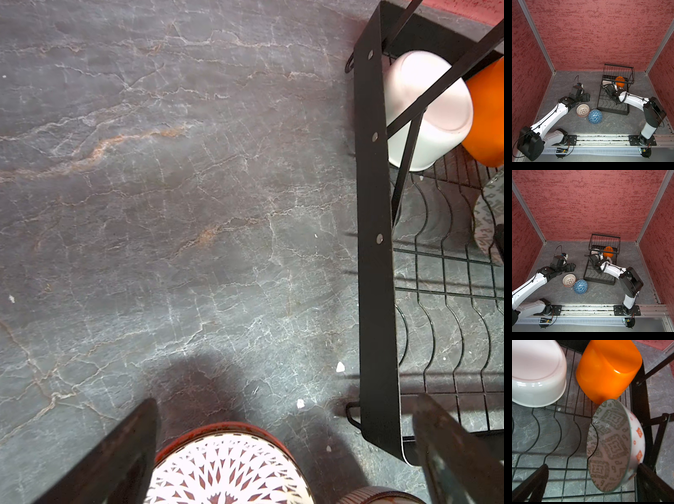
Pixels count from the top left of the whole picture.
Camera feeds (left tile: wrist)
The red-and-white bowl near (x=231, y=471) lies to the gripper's left.
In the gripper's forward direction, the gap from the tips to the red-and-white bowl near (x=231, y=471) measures 49 millimetres.
